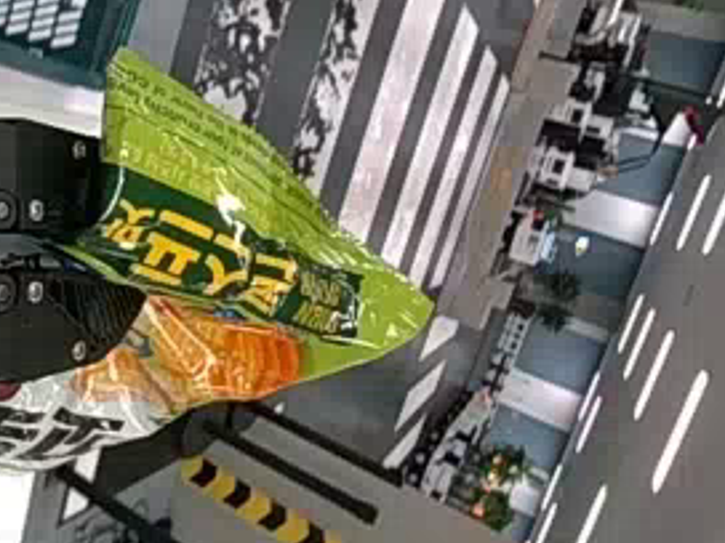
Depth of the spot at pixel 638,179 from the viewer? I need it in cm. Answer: That's 1297 cm.
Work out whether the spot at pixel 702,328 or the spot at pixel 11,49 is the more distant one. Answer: The more distant is the spot at pixel 702,328.
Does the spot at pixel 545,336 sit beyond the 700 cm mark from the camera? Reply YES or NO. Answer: YES
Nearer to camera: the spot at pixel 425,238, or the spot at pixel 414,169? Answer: Closer: the spot at pixel 414,169
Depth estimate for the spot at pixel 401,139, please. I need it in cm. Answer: Close to 364 cm.
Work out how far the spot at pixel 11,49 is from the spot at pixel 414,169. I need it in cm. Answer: They're about 387 cm apart.
